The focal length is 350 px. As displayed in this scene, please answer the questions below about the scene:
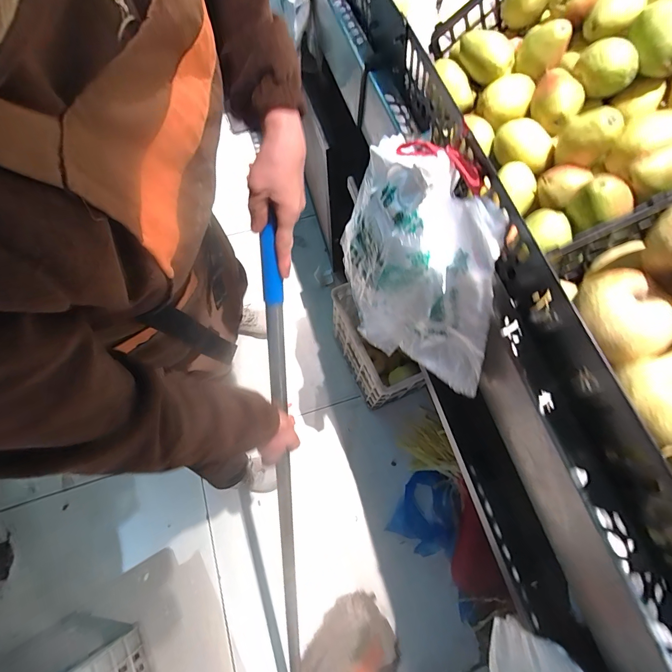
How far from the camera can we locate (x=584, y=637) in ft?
1.538

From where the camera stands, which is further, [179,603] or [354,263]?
[179,603]

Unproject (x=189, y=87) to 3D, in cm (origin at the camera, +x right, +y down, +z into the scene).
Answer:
(-10.4, -17.6, 24.8)

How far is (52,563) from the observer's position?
109.1 cm

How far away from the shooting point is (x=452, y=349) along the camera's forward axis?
0.549 m

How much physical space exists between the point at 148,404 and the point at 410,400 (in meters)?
1.035

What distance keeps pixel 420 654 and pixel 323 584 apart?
32.8 centimetres

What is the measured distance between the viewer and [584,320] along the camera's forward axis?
352 mm

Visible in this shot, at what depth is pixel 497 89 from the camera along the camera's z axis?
0.491m

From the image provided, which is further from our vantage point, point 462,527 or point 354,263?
point 462,527

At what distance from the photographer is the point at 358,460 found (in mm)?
1176

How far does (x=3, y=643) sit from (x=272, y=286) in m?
1.376

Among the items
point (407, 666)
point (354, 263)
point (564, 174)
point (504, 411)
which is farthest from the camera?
point (407, 666)

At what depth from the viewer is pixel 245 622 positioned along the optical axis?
39.75 inches

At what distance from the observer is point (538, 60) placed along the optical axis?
46.3 cm

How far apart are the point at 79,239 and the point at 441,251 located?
0.432 m

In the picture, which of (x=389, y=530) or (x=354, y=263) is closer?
(x=354, y=263)

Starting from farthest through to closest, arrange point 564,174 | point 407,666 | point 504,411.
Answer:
point 407,666 > point 504,411 > point 564,174

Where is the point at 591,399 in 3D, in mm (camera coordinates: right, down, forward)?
(277, 69, 378)

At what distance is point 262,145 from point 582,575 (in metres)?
0.638

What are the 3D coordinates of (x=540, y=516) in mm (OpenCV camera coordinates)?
(285, 251, 485)

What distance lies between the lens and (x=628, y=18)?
0.428 m

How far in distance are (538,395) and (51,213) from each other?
0.485 metres
